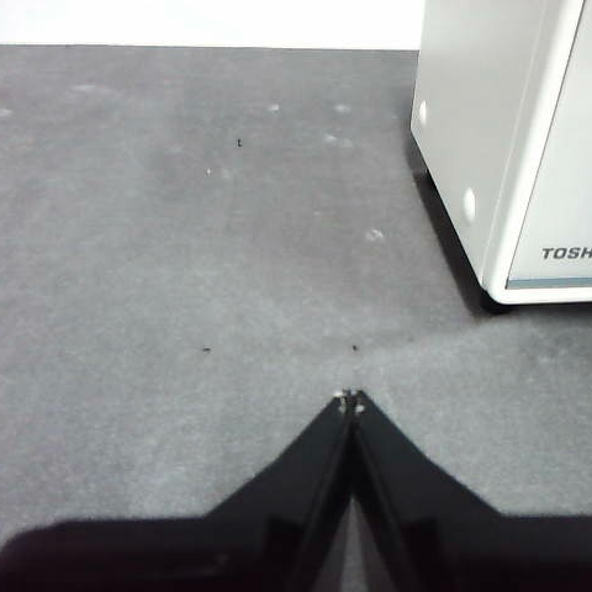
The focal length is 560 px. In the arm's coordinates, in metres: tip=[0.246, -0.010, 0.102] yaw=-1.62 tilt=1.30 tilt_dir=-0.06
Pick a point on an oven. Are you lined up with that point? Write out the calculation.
Oven: at (588, 162)
Spot straight below the gripper: below the picture
Error right in the picture ≈ 0.094 m
Error up in the picture ≈ 0.131 m
Picture right, in the arm's axes = (cos(yaw), sin(yaw)) = (cos(-1.62), sin(-1.62)) = (-0.049, -0.999)
Picture up, in the arm's axes = (-sin(yaw), cos(yaw)) = (0.999, -0.049)
Move = error right × picture right + error up × picture up = 0.094 × (-0.049, -0.999) + 0.131 × (0.999, -0.049) = (0.126, -0.100) m
Target = tip + move = (0.246, -0.010) + (0.126, -0.100) = (0.372, -0.110) m
Distance to move = √(0.126² + (-0.100)²) = 0.161 m
Lined up (within 0.02 m)? 0.161 ≥ 0.02, so no
